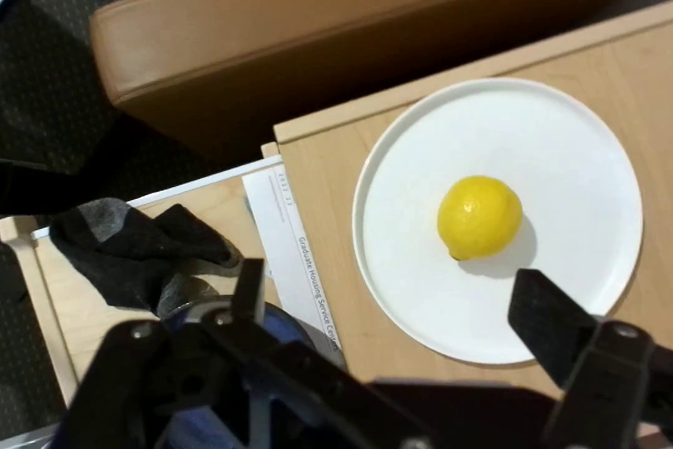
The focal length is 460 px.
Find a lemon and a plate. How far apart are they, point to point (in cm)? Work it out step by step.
Lemon: at (479, 216), depth ≈ 37.3 cm
Plate: at (564, 181), depth ≈ 42.8 cm
Offset in the image plane ≈ 10.6 cm
Depth offset = 42.8 - 37.3 = 5.5 cm
Total distance = √(offset in the image plane² + depth offset²) = √(10.6² + 5.5²) = 11.9 cm
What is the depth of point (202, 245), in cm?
45.6
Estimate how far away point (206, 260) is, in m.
0.472
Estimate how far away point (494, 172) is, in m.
0.430
